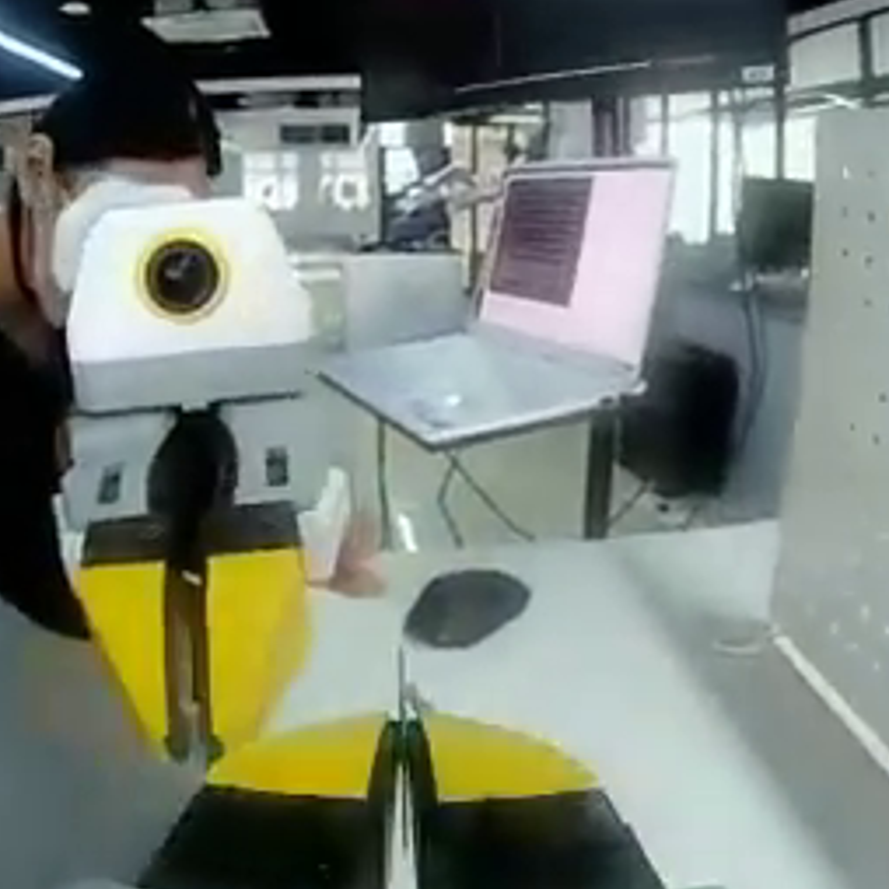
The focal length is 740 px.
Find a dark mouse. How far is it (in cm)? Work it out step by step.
Pixel: (463, 607)
Endpoints: (411, 609), (526, 609)
Size in the image = 526 − 411 = 115 px
Real size ≈ 8.7 cm
Distance from the camera = focal length × real size / size in the image = 740 × 8.7 / 115 = 56.0 cm
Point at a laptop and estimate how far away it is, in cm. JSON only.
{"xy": [540, 295], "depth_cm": 89.5}
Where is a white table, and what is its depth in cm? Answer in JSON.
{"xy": [698, 666], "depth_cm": 44.7}
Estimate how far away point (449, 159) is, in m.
5.035
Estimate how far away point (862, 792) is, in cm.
30.0
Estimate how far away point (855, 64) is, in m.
3.818
